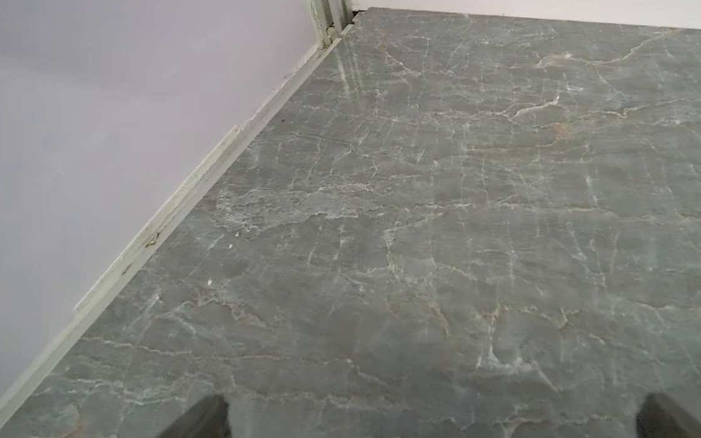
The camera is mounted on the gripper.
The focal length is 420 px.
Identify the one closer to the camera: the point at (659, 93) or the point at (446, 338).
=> The point at (446, 338)
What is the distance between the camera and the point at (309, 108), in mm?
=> 347 millimetres
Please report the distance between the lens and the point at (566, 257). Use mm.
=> 209 millimetres
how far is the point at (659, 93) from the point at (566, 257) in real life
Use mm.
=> 165 millimetres
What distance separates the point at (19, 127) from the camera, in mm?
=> 270 millimetres
